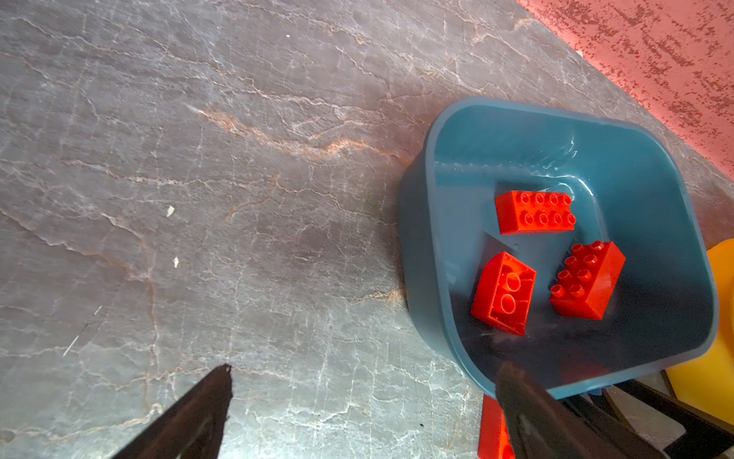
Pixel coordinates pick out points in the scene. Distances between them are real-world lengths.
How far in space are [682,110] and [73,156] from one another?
0.64 metres

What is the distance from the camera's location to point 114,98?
16.3 centimetres

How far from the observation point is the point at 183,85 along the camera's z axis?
0.18 meters

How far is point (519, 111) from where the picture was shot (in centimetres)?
17.7

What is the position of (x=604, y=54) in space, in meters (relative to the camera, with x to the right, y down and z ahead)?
(0.308, -0.213, 0.351)

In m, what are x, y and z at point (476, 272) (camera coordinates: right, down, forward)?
(0.088, 0.032, 0.220)

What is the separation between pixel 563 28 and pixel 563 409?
1.449 ft

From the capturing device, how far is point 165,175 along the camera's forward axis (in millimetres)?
164

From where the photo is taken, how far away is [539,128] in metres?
0.20

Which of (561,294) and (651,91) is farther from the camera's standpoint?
(651,91)

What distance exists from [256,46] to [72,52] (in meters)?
0.11

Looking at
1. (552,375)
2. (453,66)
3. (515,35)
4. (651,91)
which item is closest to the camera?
(552,375)

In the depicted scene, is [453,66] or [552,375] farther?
[453,66]

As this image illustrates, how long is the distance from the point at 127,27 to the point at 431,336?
267mm

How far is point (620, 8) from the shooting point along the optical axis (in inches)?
12.08

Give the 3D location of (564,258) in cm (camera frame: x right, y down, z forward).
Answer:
(18.3, 2.5, 25.3)

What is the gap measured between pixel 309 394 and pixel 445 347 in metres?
0.09

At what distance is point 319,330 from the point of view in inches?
6.94

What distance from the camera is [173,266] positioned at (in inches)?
6.19

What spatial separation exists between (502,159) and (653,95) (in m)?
0.32

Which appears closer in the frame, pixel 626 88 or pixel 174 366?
pixel 174 366

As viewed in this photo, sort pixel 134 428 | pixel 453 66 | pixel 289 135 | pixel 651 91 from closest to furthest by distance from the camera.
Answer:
pixel 134 428 → pixel 289 135 → pixel 453 66 → pixel 651 91

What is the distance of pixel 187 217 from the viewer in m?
0.16
